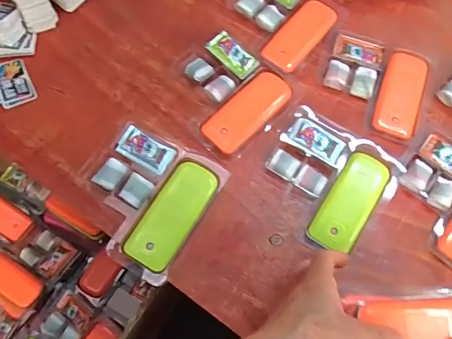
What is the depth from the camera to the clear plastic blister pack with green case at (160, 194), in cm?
37.5
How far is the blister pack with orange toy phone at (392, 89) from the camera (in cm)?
43.9
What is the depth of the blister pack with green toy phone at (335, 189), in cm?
39.3
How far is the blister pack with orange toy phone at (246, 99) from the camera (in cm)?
42.3
